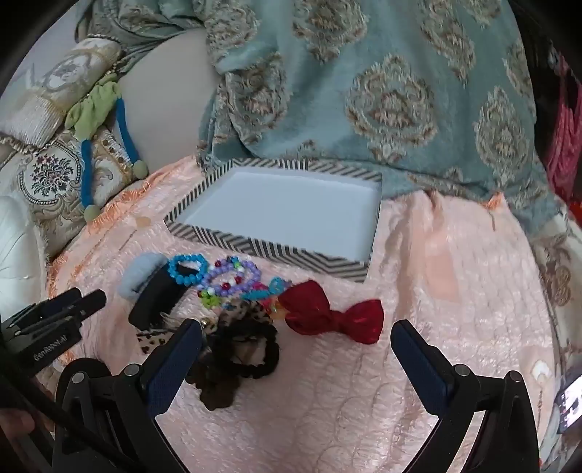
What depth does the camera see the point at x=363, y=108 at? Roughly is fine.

The depth is 16 in.

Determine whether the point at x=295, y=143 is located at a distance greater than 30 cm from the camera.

yes

